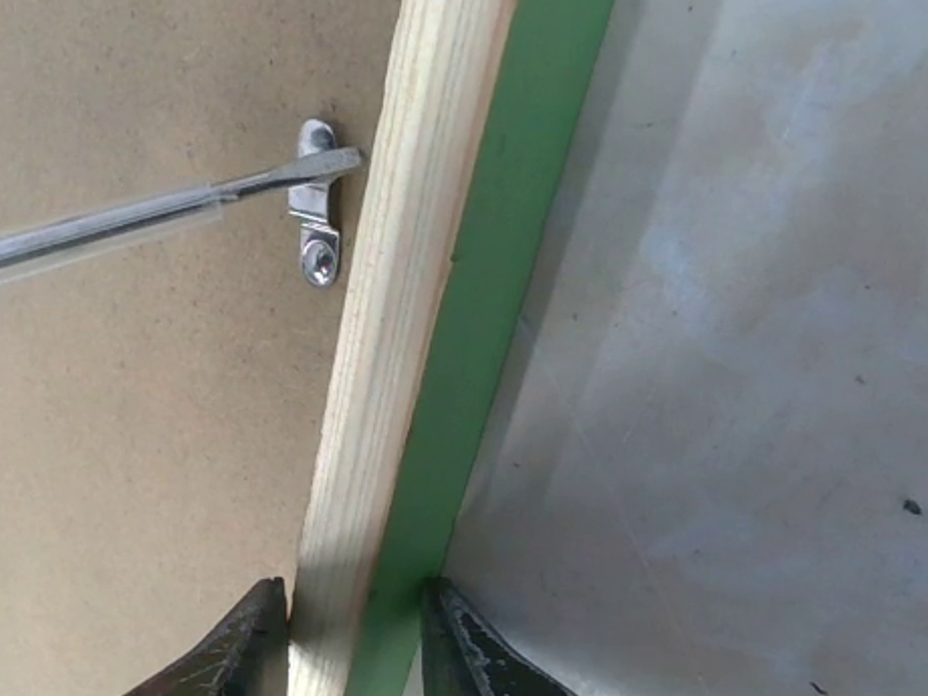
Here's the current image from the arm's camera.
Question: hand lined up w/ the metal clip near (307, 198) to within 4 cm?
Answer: no

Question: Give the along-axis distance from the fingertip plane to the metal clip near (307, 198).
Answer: 31 mm

